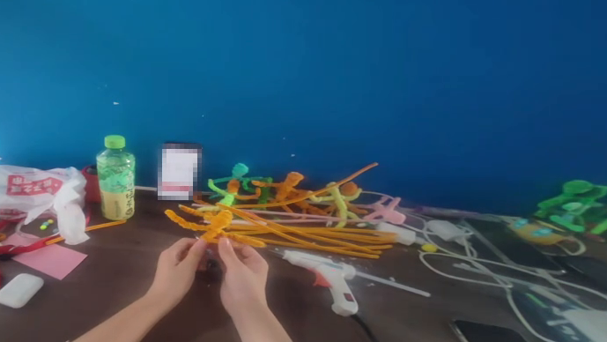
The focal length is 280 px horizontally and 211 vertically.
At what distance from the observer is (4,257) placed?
26.8 cm

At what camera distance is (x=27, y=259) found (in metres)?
0.281

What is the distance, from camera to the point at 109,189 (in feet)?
1.250

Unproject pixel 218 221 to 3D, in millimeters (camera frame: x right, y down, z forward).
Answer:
(-98, 84, 359)

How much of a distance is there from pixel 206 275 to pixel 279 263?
132 mm

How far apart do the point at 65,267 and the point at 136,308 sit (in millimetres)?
167

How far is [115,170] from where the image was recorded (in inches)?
14.49

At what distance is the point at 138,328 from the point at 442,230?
2.091 ft

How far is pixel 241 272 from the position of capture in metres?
0.333

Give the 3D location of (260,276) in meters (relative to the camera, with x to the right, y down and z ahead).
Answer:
(-0.043, 0.169, 0.349)

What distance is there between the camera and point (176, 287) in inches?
11.50

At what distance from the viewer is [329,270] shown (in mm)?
485

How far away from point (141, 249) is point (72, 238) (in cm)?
11.3

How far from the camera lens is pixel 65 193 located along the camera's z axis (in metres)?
0.330

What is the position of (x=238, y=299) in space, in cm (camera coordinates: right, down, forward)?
(-6.2, 19.3, 31.3)

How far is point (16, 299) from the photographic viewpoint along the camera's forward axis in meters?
0.216
